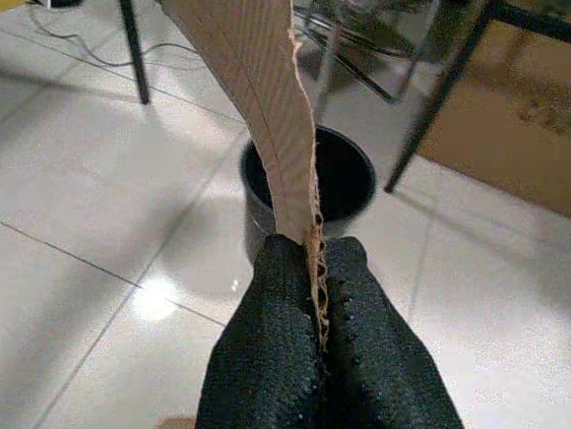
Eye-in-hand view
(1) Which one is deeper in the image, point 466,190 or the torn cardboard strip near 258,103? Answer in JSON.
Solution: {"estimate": "point 466,190"}
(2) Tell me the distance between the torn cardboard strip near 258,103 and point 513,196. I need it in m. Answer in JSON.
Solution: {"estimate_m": 1.154}
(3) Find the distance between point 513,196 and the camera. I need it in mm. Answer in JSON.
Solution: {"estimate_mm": 1089}
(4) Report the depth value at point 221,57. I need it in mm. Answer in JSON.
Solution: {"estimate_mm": 113}
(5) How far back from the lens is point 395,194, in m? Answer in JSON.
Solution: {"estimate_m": 1.044}
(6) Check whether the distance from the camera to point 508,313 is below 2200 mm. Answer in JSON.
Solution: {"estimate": true}
